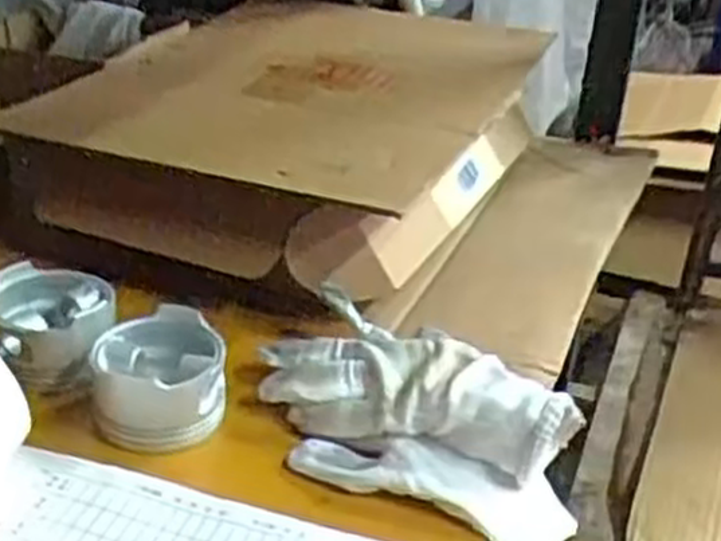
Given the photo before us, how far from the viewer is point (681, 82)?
7.407 ft

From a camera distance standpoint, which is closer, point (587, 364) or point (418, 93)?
point (418, 93)

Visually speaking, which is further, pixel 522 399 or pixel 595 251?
pixel 595 251

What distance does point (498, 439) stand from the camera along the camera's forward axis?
558mm

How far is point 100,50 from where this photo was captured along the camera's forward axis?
1021 mm

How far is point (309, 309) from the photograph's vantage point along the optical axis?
2.300 feet

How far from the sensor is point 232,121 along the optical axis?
74.0 centimetres

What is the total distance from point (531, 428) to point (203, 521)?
7.17 inches

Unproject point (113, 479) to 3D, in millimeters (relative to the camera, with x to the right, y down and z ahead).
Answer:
(-130, 110, 522)

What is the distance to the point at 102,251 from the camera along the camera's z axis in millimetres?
725

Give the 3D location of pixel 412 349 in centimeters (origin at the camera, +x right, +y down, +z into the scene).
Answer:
(3.1, 4.8, 60.2)

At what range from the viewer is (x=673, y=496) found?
89.9cm

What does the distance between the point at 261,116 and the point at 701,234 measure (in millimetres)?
599

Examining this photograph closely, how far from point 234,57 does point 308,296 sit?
0.29 meters

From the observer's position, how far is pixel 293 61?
891 millimetres

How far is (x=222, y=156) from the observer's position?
673 millimetres

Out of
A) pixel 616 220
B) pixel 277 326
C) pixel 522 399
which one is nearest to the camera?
pixel 522 399

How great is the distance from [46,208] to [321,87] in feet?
0.83

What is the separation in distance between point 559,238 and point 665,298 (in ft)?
3.93

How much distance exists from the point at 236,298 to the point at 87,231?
11.9cm

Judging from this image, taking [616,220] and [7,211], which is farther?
[616,220]

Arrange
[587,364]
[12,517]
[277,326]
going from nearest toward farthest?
[12,517] < [277,326] < [587,364]

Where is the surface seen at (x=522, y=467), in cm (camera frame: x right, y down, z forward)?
(9.0, 11.0, 56.1)
